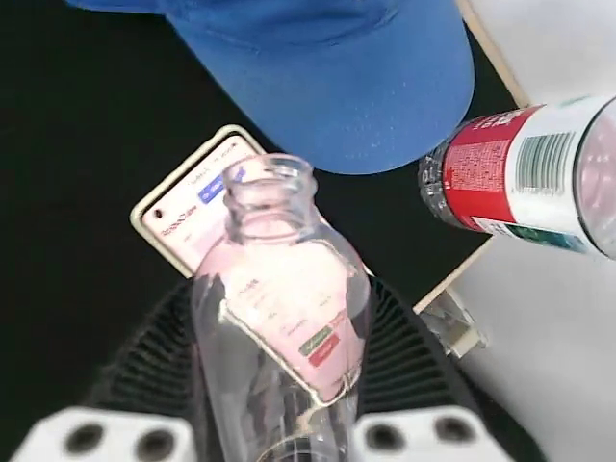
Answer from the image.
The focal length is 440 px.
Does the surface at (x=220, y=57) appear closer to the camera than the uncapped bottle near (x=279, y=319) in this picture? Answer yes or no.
no
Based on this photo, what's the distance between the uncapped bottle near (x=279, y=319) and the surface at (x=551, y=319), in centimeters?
roughly 33.9 cm
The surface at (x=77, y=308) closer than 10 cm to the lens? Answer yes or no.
no
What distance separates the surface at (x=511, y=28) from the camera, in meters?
About 0.267 m.
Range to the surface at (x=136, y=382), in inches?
It's roughly 3.5 in from the lens.
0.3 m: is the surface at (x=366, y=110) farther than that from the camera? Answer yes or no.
no
